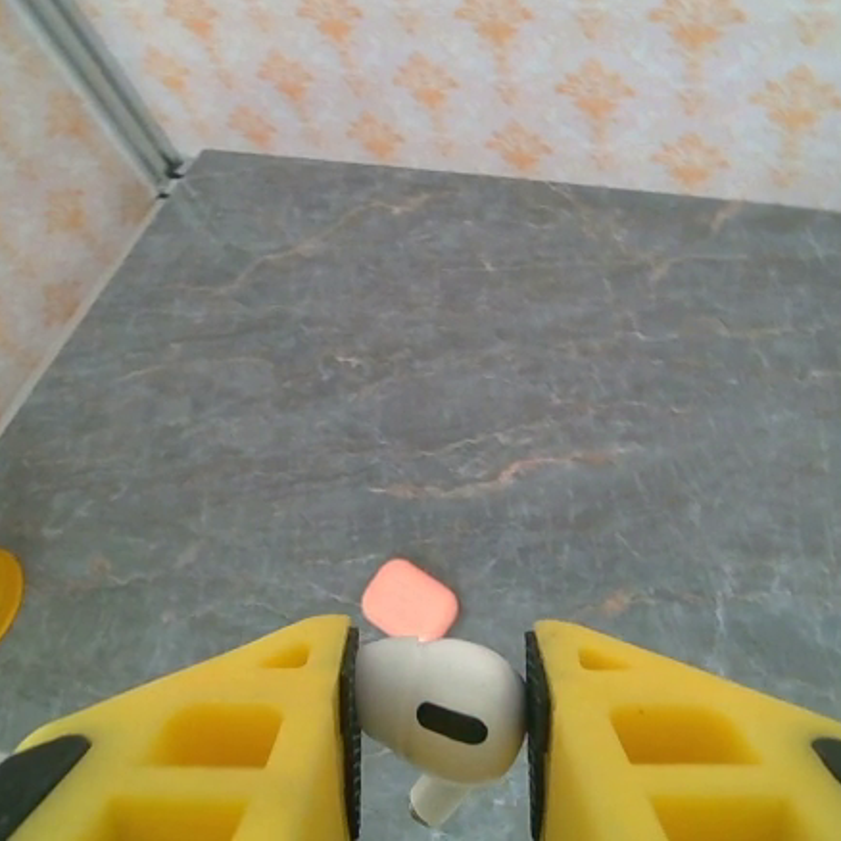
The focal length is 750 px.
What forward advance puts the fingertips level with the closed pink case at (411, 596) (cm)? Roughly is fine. 29
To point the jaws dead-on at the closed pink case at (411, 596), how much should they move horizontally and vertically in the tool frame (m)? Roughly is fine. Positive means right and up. -0.02, -0.26
